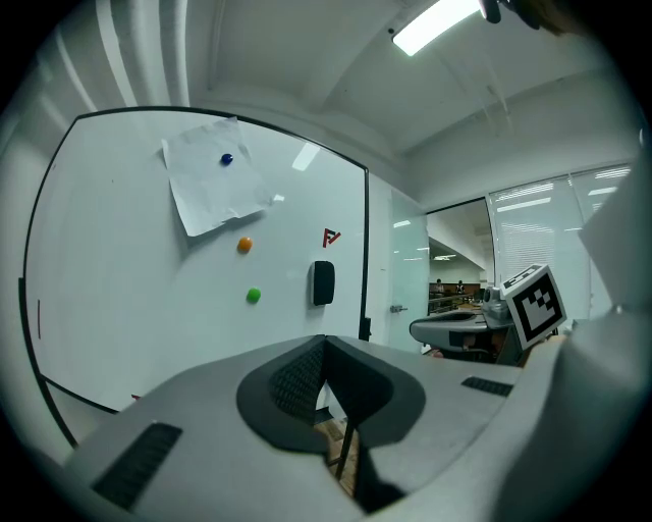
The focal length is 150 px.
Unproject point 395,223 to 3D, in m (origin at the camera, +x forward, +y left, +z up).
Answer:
(1.757, -0.860, 0.459)

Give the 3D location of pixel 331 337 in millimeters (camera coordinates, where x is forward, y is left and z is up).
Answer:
(101, -4, -54)

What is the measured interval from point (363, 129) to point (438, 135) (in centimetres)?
114.5

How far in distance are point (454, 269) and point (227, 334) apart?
4116 millimetres

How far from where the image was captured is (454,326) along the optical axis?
0.14 metres

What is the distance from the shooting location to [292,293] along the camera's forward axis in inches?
15.21

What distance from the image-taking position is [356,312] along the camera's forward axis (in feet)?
1.58

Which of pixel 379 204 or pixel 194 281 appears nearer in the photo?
pixel 194 281

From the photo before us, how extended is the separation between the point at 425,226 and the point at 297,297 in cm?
243.4

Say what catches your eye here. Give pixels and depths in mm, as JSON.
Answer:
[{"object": "black eraser", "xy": [322, 283], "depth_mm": 394}]

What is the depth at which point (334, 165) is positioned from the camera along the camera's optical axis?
478 mm

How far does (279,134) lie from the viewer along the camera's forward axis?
1.262ft

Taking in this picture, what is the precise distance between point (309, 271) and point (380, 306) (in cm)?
132.2

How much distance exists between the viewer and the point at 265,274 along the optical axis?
0.35 metres

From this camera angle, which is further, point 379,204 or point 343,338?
point 379,204

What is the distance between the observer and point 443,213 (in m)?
2.39

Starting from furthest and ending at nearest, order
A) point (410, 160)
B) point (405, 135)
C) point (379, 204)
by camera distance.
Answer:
1. point (410, 160)
2. point (405, 135)
3. point (379, 204)

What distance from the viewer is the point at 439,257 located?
275.2 centimetres
